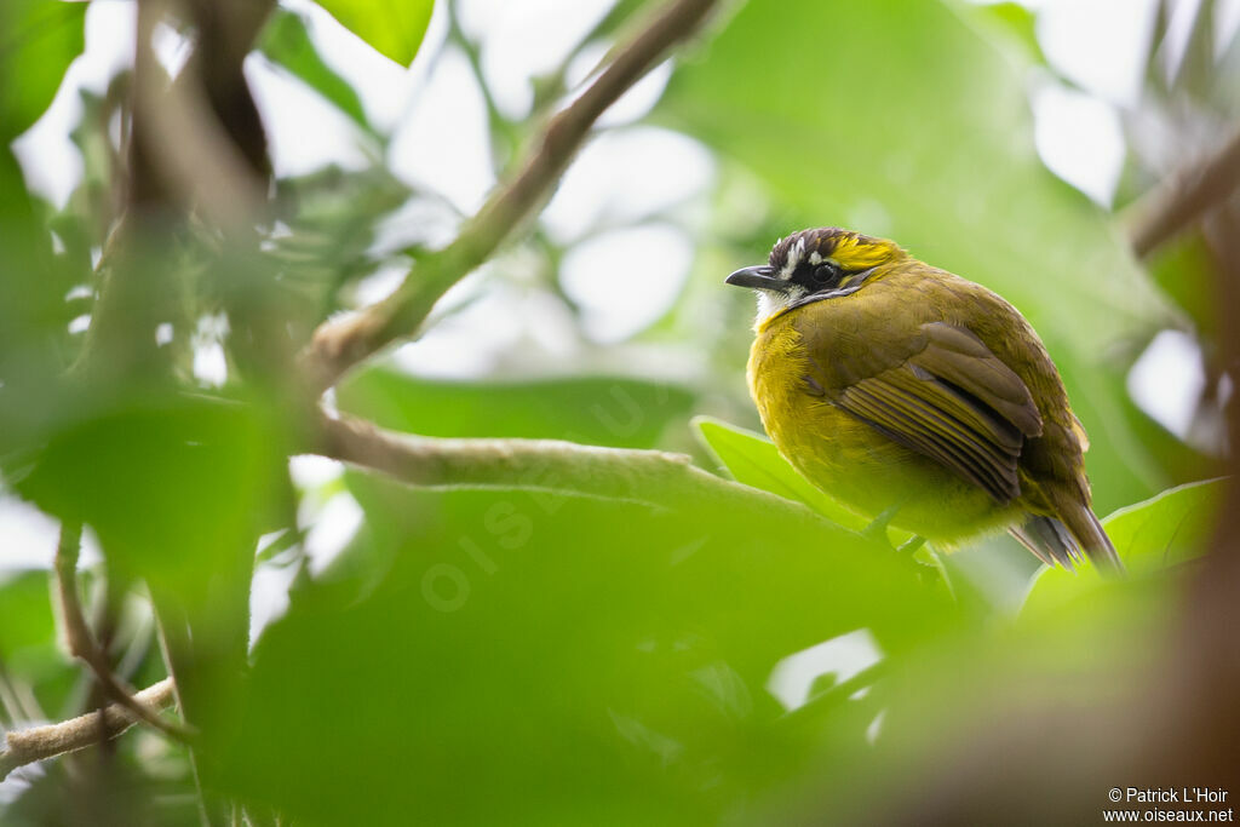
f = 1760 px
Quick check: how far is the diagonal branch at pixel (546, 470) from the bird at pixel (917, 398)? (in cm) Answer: 18.0 centimetres
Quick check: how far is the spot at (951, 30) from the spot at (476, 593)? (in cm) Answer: 26.7 centimetres
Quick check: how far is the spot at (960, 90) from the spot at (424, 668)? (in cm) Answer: 27.0 centimetres
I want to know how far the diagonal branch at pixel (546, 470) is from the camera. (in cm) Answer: 42.8 centimetres
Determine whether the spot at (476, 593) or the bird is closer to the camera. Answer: the spot at (476, 593)
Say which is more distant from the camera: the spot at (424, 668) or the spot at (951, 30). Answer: the spot at (951, 30)
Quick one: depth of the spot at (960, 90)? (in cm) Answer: 48.8 centimetres
